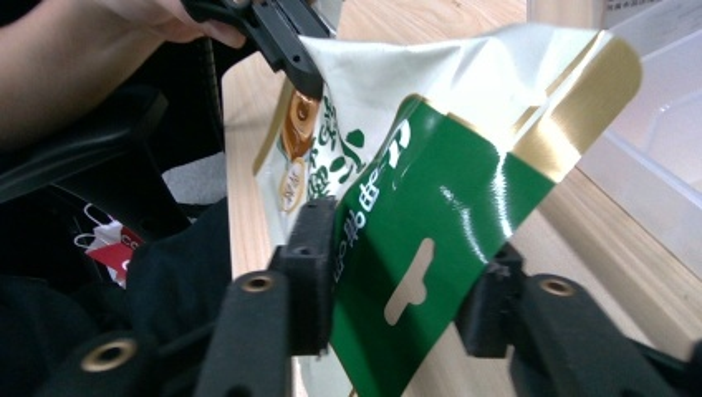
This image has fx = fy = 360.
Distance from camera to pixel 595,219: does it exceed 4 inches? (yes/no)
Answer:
yes
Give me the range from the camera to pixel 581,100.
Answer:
2.4 inches
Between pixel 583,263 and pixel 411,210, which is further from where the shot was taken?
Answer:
pixel 583,263
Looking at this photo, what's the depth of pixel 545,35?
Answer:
2.6 inches
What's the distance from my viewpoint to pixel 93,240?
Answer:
42.7 inches
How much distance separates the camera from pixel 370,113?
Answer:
3.7 inches
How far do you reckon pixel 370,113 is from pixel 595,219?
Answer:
5.6 inches
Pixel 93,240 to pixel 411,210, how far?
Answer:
50.6 inches
